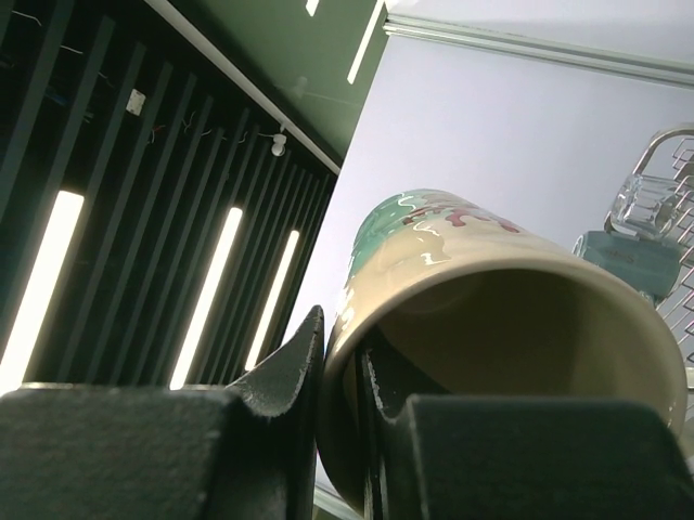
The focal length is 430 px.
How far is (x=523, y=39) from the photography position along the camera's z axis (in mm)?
834

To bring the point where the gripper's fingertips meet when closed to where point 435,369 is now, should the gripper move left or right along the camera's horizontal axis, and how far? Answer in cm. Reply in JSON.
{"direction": "right", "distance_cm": 4.0}

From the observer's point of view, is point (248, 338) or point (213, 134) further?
point (248, 338)

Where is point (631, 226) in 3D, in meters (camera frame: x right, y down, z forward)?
(0.366, -0.042, 0.544)

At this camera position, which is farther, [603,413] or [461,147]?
[461,147]

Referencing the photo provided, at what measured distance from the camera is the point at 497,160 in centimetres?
85.6

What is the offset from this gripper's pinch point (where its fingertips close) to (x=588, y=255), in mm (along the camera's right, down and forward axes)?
(321, -24, 410)

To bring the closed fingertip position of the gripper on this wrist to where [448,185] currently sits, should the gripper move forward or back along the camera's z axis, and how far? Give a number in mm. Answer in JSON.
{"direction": "forward", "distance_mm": 727}

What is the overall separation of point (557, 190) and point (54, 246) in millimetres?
1659

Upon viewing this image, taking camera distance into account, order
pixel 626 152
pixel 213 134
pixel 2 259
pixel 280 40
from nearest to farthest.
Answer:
pixel 626 152 → pixel 2 259 → pixel 280 40 → pixel 213 134

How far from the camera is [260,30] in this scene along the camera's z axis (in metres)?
1.90

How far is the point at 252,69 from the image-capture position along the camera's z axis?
2098 mm

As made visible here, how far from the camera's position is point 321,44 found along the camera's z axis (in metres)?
2.04

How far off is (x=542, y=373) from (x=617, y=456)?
0.14 metres

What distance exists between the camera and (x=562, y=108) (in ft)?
2.73

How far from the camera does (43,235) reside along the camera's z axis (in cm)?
149.7

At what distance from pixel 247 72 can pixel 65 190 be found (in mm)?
1008

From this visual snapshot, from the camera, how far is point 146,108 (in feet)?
5.68

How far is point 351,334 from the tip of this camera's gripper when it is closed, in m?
0.04

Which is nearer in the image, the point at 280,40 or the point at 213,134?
the point at 280,40

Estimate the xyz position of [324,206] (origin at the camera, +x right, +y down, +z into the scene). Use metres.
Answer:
(-0.182, -0.403, 3.220)

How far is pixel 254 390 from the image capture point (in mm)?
76

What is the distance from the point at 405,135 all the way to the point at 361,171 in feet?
0.39

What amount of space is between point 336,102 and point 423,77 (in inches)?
62.20

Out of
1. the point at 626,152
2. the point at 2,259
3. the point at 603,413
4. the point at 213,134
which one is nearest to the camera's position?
the point at 603,413

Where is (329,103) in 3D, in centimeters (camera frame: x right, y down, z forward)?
(-11.2, -88.6, 240.3)

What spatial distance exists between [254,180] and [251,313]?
1010 millimetres
